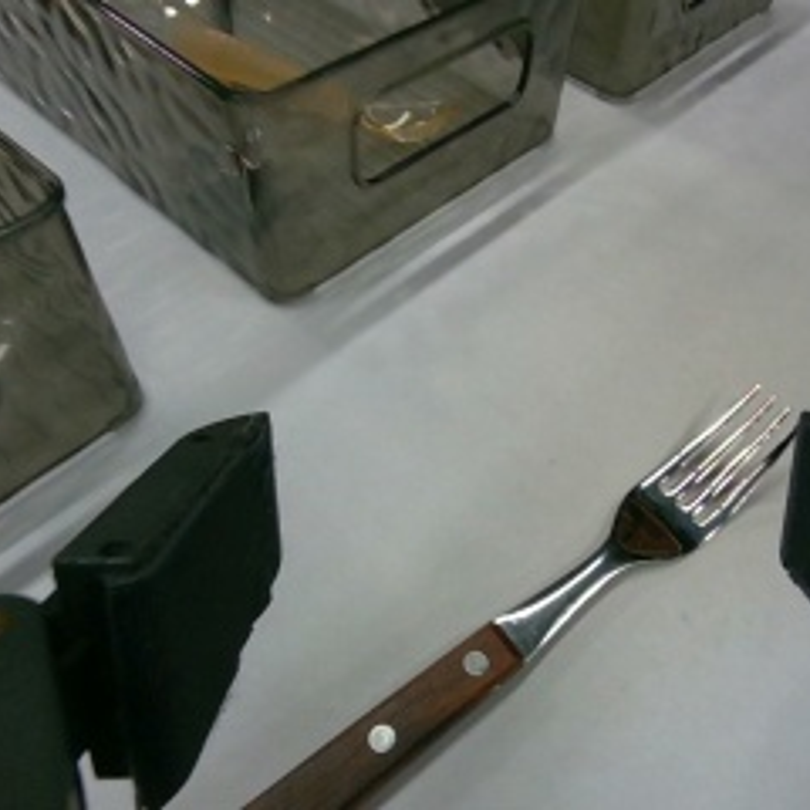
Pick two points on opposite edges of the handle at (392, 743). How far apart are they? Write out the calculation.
True size ≈ 1.3 cm
Endpoints: (370, 714), (407, 762)
Apparent size = √((407 − 370)² + (762 − 714)²) = 61 px
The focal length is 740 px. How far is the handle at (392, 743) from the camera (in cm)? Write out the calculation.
Depth = focal length × true size / apparent size = 740 × 1.3 / 61 = 15.8 cm
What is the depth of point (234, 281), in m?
0.250
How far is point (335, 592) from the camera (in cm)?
18.9
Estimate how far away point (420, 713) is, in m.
0.165
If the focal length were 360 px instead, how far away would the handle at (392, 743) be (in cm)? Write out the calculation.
Depth = focal length × true size / apparent size = 360 × 1.3 / 61 = 7.7 cm
